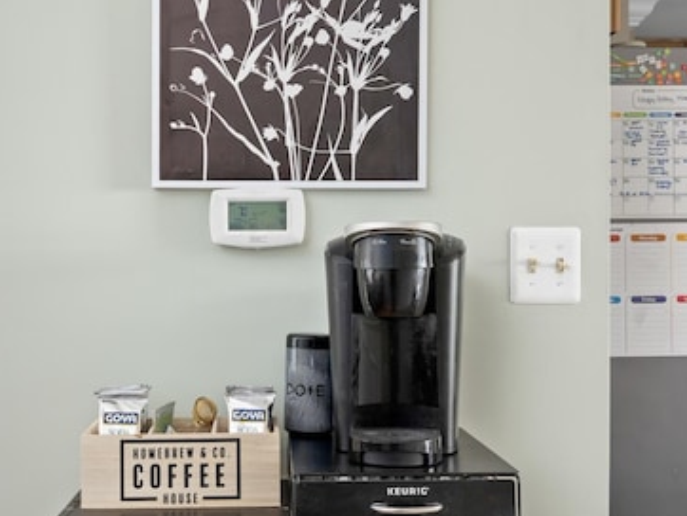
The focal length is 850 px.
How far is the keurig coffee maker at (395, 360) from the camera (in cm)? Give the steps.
Opposite edges: (394, 224), (394, 467)
Real span ≈ 36.2 cm
Span in the image = 467 − 224 = 243 px
Depth = focal length × real span / span in the image = 850 × 36.2 / 243 = 126.6 cm
